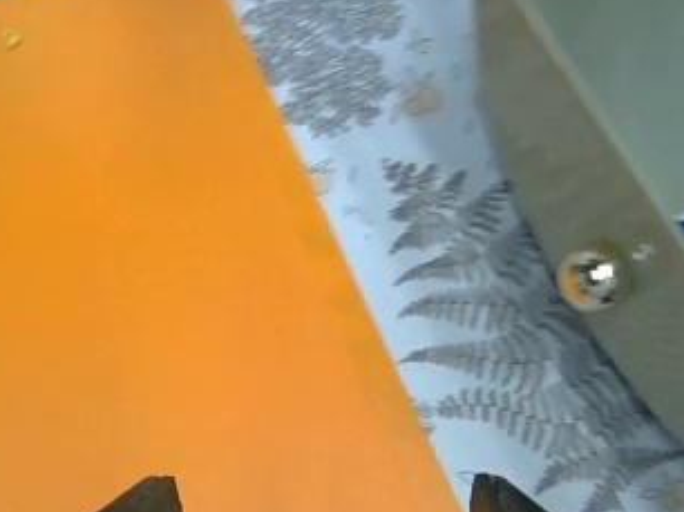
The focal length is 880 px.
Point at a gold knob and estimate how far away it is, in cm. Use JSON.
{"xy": [593, 276], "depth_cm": 26.8}
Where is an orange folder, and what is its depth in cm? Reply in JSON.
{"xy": [19, 269], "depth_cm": 31.0}
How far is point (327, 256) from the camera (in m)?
0.329
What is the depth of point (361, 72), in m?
0.356
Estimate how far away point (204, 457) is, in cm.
30.0
